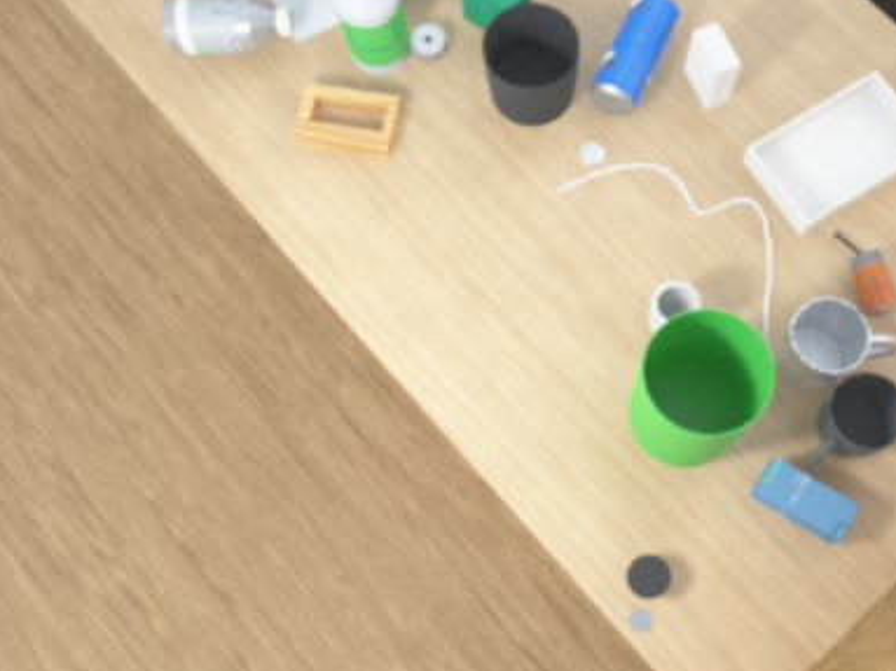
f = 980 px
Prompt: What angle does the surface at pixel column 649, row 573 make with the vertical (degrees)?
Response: 90

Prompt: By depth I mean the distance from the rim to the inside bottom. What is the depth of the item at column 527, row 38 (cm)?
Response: 7

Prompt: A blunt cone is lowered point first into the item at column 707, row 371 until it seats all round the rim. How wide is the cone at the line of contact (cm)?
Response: 11

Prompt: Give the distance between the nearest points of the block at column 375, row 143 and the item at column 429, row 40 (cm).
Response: 6

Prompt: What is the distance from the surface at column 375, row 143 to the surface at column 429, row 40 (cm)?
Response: 14

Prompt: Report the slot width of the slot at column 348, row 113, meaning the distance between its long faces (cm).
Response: 3

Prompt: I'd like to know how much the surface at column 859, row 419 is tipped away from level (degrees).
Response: 0

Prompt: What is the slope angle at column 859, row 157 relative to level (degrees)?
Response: 0

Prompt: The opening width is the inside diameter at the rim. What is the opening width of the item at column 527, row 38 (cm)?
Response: 10

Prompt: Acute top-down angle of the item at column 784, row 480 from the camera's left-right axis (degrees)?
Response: 33

